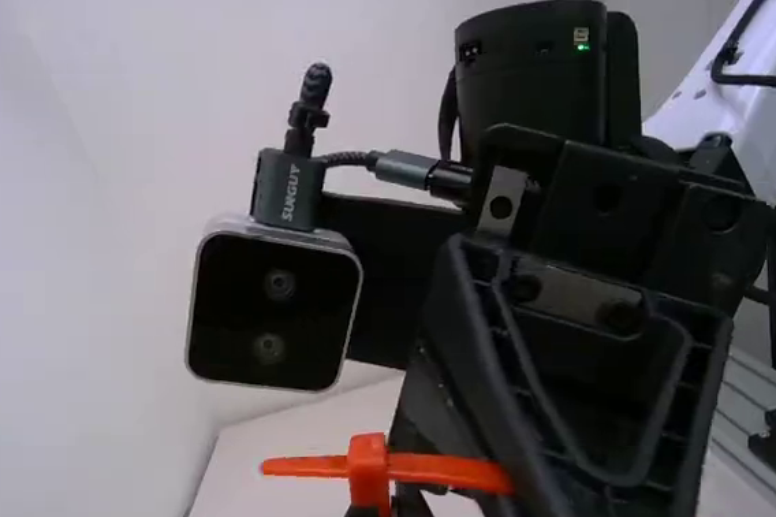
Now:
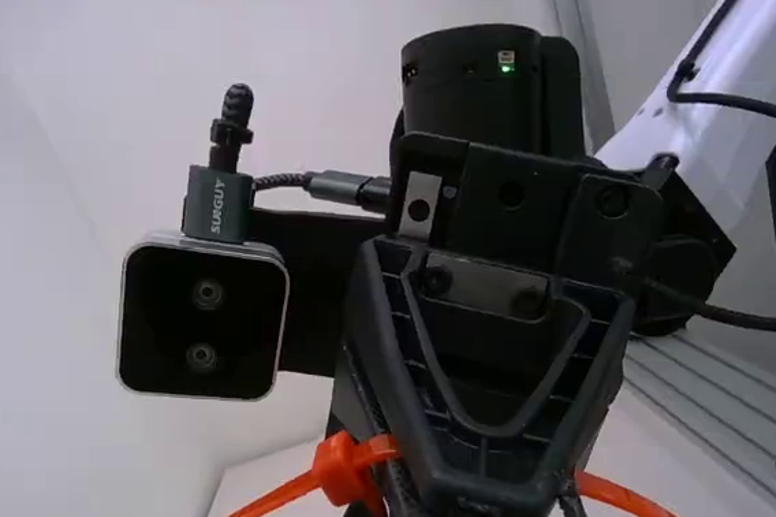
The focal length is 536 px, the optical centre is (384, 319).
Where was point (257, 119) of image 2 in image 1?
[265, 84]
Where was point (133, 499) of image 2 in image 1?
[135, 453]
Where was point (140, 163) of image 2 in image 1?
[145, 123]
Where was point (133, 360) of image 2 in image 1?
moved
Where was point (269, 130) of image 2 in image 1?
[277, 96]
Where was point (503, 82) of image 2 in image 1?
moved
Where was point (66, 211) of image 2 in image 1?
[70, 168]
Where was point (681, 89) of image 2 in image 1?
moved
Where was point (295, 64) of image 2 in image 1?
[305, 30]
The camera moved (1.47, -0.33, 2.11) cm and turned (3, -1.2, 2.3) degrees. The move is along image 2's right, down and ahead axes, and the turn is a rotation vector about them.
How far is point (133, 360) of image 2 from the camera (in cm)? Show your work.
Same point in image 1: it moved, so can't triangulate
Depth by eye ≈ 13.9 cm
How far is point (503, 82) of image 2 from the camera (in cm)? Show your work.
Same point in image 1: it moved, so can't triangulate
Depth by eye ≈ 20.0 cm
